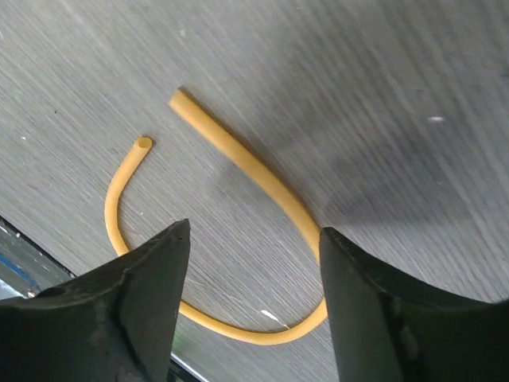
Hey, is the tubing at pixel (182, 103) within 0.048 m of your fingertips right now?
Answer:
No.
